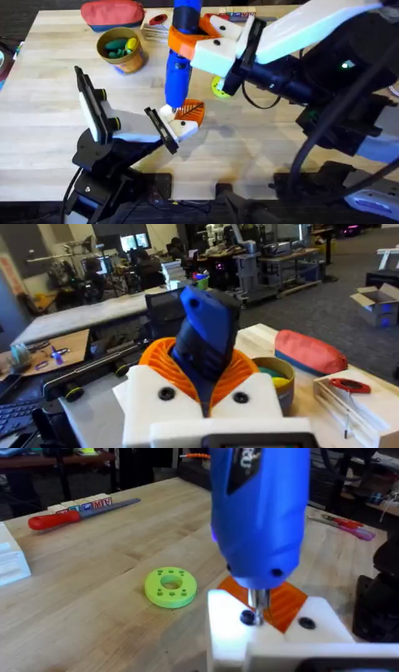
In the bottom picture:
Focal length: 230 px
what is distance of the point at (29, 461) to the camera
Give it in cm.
115.9 cm
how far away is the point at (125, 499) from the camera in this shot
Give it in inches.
26.8 in
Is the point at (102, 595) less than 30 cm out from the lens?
no
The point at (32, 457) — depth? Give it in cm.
120.4 cm
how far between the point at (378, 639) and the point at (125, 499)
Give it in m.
0.674 m
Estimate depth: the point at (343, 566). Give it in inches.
21.6 in
